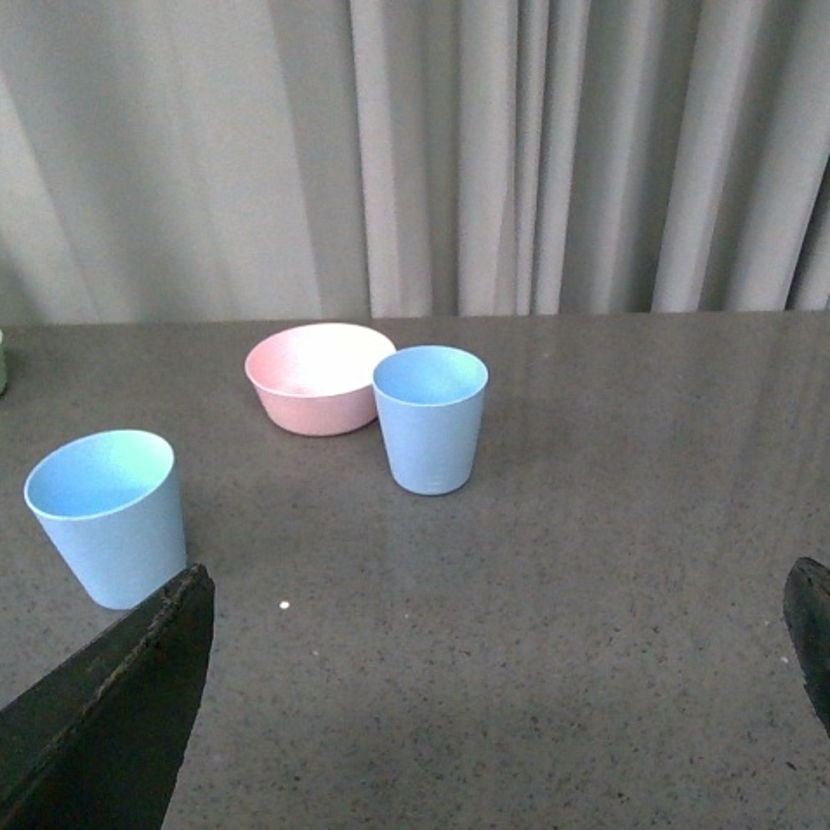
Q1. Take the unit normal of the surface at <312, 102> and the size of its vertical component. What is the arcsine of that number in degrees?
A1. 3

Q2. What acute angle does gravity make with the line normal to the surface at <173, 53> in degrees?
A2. 86

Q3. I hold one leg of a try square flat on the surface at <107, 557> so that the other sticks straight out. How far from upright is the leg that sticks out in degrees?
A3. 82

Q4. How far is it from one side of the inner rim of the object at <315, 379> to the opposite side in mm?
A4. 110

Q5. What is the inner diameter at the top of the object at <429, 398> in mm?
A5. 74

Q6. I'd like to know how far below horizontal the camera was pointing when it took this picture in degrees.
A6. 32

